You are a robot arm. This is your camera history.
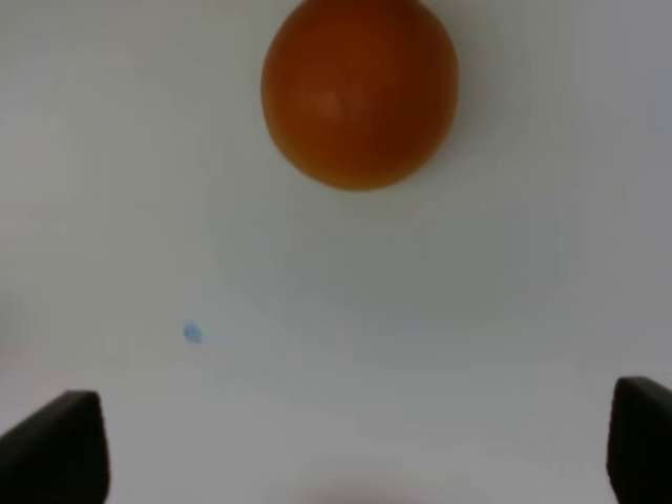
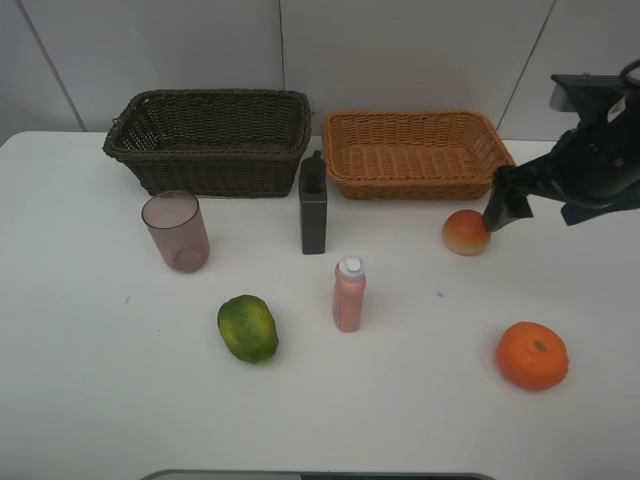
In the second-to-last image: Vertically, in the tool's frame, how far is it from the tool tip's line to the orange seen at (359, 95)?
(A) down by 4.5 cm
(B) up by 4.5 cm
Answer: (B) up by 4.5 cm
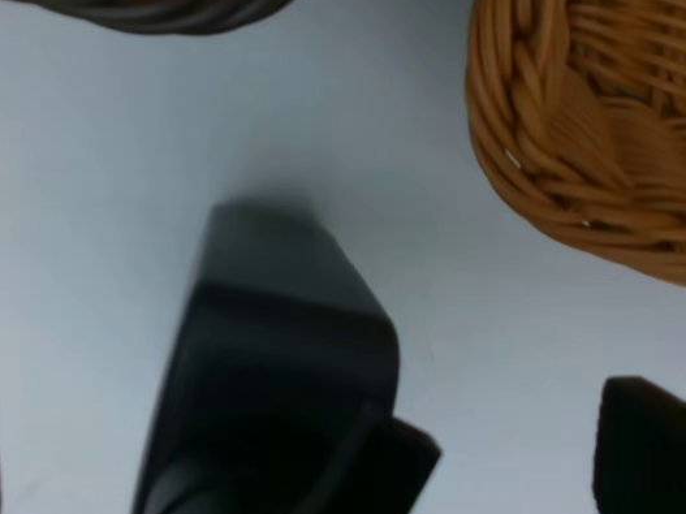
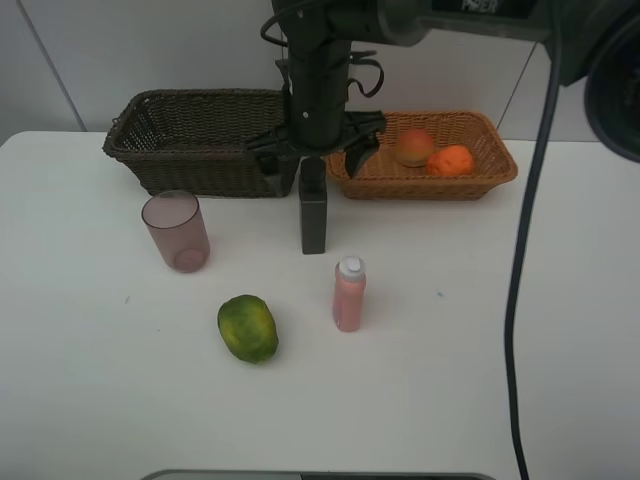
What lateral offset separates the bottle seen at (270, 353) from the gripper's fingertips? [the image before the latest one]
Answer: Left by 0.4 cm.
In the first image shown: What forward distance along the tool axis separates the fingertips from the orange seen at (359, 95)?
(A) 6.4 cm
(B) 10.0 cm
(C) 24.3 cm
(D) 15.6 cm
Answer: (B) 10.0 cm
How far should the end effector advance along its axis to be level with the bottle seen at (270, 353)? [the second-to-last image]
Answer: 0.5 cm.
